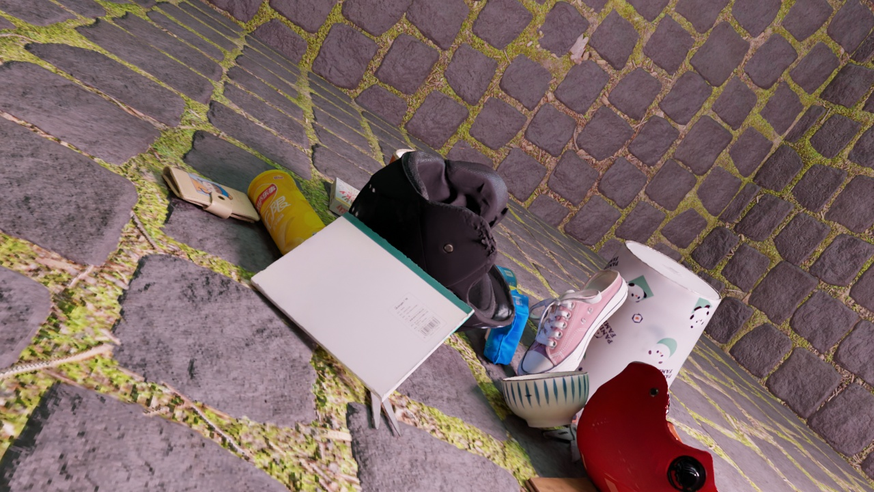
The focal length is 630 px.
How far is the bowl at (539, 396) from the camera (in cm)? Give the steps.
Edge pixels: (503, 398), (589, 388)
Actual span ≈ 11.4 cm
Apparent span = √((589 - 503)² + (398 - 388)²) = 87 px
Distance = focal length × actual span / apparent span = 630 × 11.4 / 87 = 82.6 cm
